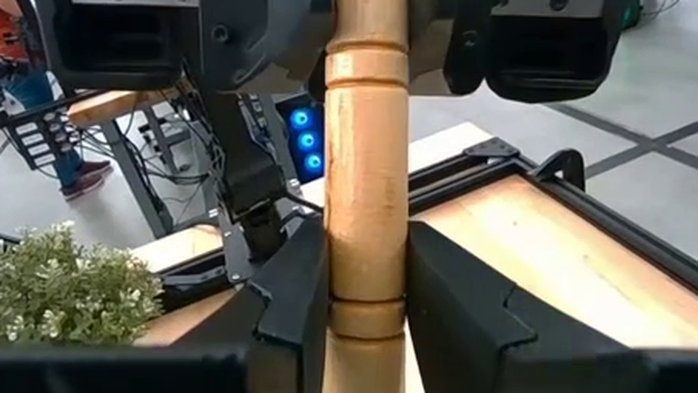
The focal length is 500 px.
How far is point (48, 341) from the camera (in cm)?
39.7
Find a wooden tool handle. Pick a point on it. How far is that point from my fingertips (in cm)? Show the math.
Where the fingertips would meet: at (371, 244), depth ≈ 10.9 cm
Wooden tool handle: at (367, 47), depth ≈ 10.2 cm
Forward = object depth - fingertip depth = 10.2 - 10.9 = -0.7 cm
Right of the fingertips ≈ -0.2 cm
Down from the fingertips ≈ -4.1 cm
Total distance = sqrt(forward^2 + right^2 + down^2) = sqrt((-0.7)^2 + (-0.2)^2 + (-4.1)^2) = 4.2 cm
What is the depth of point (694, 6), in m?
3.316
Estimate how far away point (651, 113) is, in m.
2.354
